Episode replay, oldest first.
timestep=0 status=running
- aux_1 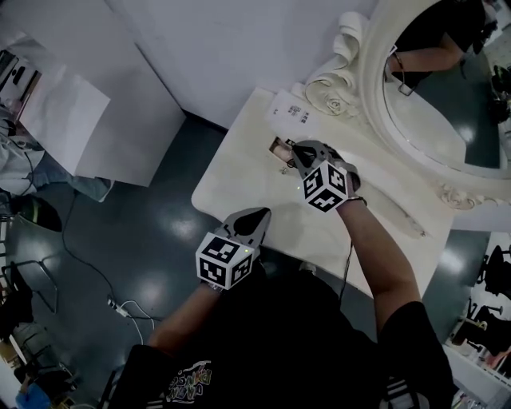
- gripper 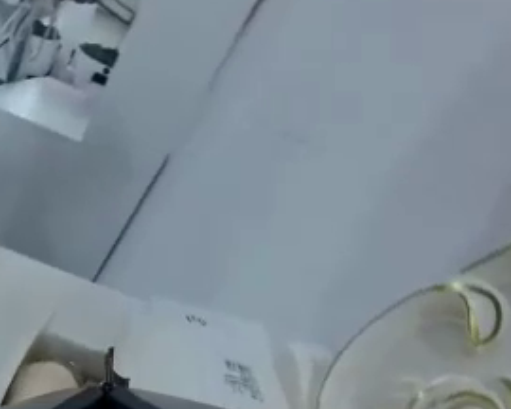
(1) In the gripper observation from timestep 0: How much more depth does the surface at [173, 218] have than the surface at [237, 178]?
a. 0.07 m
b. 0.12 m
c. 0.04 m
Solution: b
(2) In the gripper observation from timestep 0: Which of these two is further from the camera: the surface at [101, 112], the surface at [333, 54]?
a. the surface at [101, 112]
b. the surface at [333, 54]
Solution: a
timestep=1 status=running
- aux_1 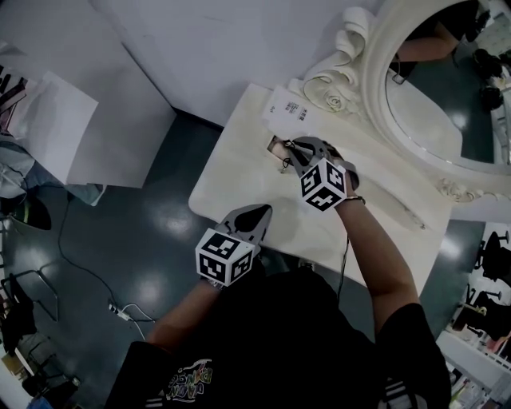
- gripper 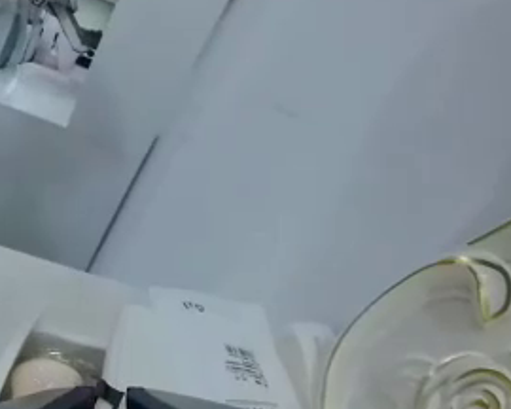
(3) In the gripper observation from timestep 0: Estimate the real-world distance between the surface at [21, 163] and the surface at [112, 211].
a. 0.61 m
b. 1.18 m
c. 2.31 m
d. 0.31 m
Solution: d
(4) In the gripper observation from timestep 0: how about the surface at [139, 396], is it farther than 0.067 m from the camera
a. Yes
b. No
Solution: a
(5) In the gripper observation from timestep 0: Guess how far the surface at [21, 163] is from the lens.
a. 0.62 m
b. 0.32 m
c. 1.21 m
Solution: a
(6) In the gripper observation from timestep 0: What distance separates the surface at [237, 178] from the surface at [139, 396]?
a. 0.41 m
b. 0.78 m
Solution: a
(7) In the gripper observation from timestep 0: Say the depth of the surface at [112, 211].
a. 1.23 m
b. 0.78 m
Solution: b
